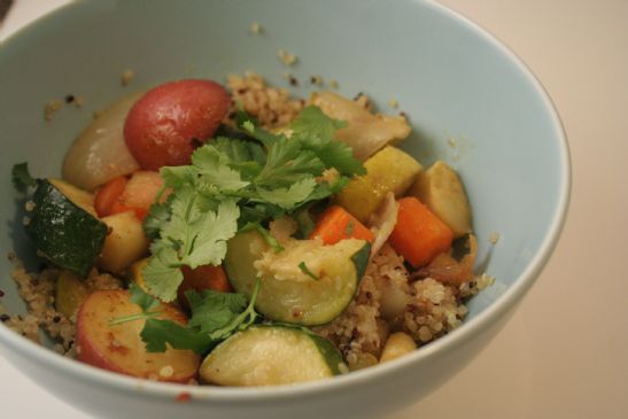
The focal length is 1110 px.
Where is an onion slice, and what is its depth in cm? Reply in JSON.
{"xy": [362, 124], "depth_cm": 36.9}
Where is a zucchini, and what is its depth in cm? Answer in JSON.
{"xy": [297, 276], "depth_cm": 30.5}
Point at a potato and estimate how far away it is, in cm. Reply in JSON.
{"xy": [129, 340], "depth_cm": 30.4}
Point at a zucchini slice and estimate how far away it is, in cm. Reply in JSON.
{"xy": [271, 358], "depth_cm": 29.3}
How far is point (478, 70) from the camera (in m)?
0.355
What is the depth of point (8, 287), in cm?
32.6
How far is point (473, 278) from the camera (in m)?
0.330
